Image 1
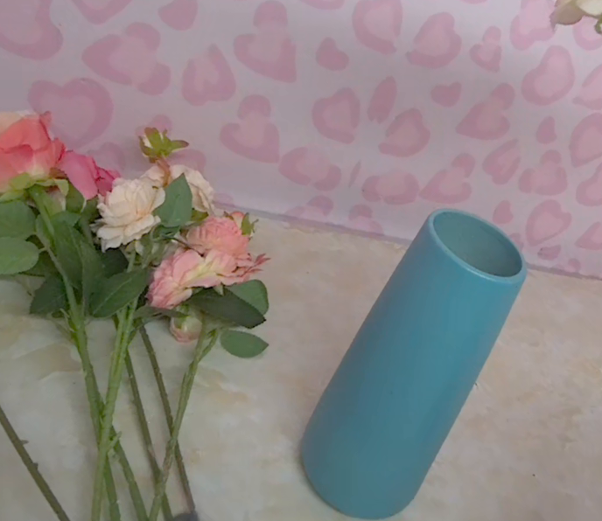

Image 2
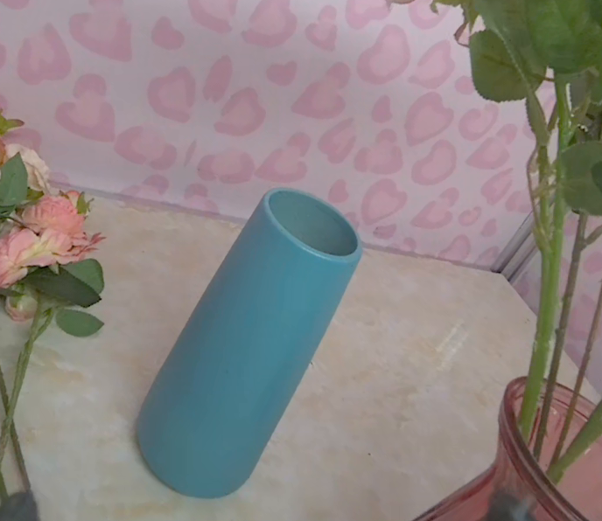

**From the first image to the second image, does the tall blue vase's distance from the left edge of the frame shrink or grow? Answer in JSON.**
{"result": "shrink"}

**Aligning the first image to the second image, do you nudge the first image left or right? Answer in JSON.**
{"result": "left"}

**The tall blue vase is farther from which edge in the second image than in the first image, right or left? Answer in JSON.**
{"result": "right"}

